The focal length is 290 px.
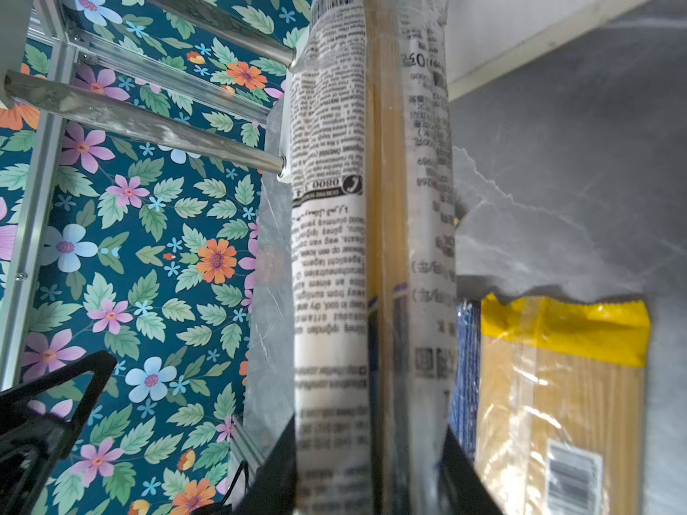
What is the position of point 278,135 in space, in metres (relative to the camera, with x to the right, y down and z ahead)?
(-0.143, -0.261, 0.662)

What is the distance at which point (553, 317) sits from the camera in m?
0.17

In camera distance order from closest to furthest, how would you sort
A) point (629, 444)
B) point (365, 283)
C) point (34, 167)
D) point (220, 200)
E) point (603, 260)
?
1. point (365, 283)
2. point (629, 444)
3. point (603, 260)
4. point (34, 167)
5. point (220, 200)

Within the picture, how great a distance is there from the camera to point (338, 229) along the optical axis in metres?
0.08

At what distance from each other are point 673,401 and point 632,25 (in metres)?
0.20

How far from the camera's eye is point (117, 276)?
0.64 meters

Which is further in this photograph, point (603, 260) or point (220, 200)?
point (220, 200)

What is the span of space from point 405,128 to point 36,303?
0.77 metres

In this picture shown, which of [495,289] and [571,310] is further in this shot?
[495,289]

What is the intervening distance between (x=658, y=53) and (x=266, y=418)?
0.66 m

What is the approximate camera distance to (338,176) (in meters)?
0.09

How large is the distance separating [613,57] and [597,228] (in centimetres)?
10.0

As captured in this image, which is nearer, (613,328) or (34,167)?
(613,328)

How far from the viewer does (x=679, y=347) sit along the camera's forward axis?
132mm

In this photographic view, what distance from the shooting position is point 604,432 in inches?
5.55

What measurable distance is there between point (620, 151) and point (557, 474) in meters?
0.18

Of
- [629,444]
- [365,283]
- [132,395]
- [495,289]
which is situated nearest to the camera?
[365,283]

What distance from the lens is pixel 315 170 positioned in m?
0.09

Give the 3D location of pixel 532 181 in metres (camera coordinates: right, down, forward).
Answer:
(0.136, -0.051, 0.198)

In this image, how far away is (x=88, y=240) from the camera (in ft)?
2.03

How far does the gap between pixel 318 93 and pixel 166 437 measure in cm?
81.1

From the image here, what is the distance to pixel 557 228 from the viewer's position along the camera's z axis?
0.18 metres

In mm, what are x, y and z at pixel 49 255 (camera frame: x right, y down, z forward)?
(-553, -5, 588)
